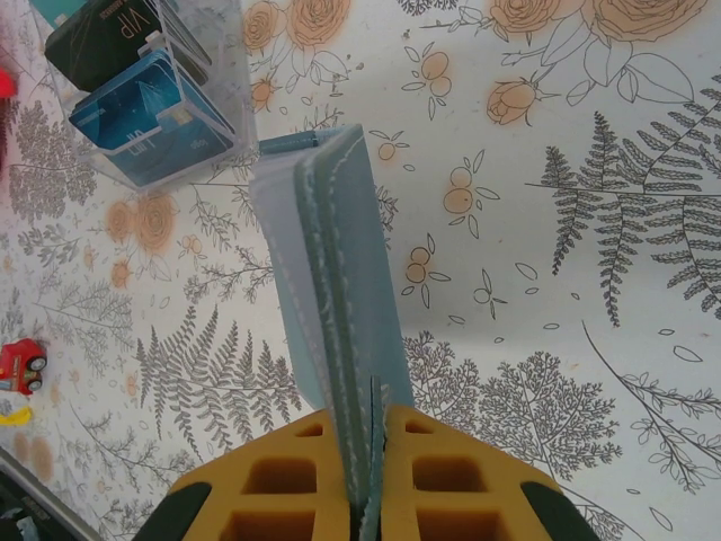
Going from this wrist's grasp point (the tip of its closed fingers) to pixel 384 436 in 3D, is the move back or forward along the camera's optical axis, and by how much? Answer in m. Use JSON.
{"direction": "back", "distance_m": 0.017}

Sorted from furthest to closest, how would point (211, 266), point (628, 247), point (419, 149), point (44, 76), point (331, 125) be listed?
point (44, 76), point (211, 266), point (331, 125), point (419, 149), point (628, 247)

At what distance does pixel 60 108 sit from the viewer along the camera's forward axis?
0.365 meters

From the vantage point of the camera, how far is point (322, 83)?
0.227 metres

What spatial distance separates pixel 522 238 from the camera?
0.178m

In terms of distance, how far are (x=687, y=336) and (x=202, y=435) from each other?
26.4 centimetres

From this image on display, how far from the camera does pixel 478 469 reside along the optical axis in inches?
2.63

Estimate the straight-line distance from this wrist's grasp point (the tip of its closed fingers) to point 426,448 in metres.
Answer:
0.024

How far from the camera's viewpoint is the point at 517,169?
178 mm

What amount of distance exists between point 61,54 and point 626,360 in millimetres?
319

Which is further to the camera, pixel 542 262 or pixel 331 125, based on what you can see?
pixel 331 125

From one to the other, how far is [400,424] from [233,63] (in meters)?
0.236

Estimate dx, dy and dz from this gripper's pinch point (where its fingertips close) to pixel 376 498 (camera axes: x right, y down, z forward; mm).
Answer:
(1, -3, -34)

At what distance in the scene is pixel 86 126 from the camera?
259 millimetres

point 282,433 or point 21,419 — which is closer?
point 282,433

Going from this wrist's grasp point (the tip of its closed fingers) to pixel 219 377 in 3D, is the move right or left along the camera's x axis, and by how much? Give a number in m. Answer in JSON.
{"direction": "left", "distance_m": 0.088}

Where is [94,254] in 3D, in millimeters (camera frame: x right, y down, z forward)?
(-208, -12, 342)

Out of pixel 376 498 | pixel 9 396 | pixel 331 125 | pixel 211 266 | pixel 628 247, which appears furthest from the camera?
pixel 9 396

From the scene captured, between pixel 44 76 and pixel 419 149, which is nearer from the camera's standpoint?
pixel 419 149

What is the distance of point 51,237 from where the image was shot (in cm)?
37.8

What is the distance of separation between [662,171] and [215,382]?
252mm

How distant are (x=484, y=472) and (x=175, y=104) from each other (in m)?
0.231

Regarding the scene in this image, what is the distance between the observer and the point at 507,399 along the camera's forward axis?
182mm

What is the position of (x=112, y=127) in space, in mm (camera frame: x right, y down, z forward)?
(-144, -82, 254)

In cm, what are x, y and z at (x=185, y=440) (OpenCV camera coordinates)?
(-11.6, 11.2, 29.0)

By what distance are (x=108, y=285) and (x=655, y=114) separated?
0.350 m

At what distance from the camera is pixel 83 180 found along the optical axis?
1.141 ft
